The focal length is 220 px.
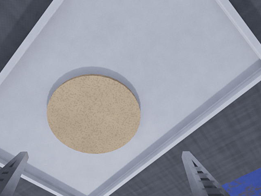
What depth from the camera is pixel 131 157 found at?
0.764ft

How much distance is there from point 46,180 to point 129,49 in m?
0.175

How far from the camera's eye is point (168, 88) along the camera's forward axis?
0.642ft

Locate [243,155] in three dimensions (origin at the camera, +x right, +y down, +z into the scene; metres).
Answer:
(0.126, 0.064, 0.246)

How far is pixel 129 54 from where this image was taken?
0.178 m

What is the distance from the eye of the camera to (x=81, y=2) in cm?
15.6

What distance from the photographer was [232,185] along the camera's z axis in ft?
4.813

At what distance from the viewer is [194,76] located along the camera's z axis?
19.2cm

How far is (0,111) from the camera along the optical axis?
0.637 ft

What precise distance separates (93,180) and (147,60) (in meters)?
0.153

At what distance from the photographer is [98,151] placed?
0.220 m

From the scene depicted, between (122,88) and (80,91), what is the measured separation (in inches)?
1.41

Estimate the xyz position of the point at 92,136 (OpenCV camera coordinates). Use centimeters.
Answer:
(-3.7, 3.7, 21.0)

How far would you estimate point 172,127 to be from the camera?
0.217 m

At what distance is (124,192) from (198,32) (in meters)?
0.199

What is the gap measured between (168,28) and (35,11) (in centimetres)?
10.2

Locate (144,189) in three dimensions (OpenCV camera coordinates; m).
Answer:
(0.017, 0.110, 0.263)
